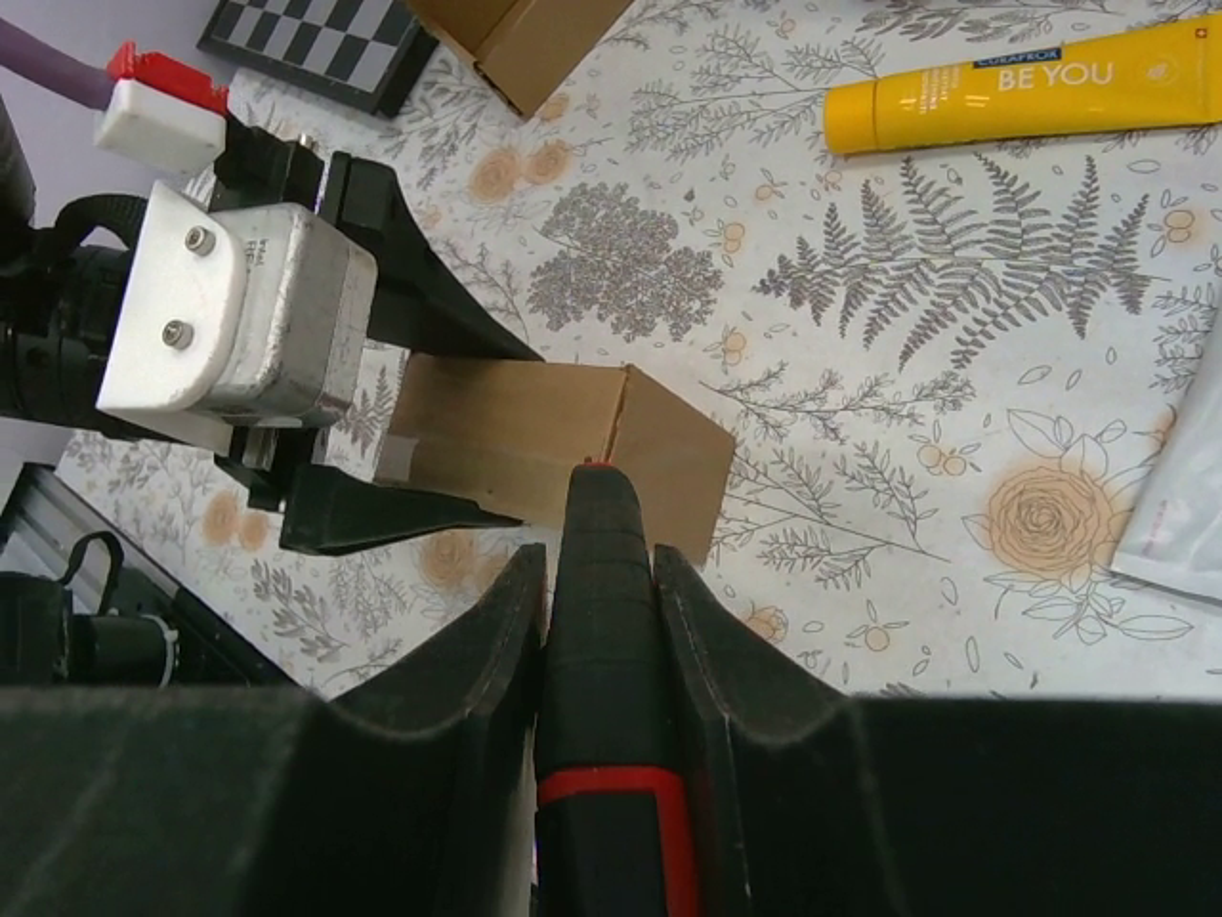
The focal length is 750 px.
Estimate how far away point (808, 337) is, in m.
0.341
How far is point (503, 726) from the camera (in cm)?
8.0
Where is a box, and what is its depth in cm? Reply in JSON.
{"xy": [493, 434], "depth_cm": 28.6}
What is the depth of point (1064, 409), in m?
0.283
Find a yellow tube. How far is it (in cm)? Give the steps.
Pixel: (1152, 77)
Endpoints: (1019, 52), (1033, 135)
Span in pixels = √((1033 - 1019)² + (135 - 52)²) = 84 px
True span ≈ 3.3 cm
Depth = focal length · true span / span in pixels = 750 · 3.3 / 84 = 29.5 cm
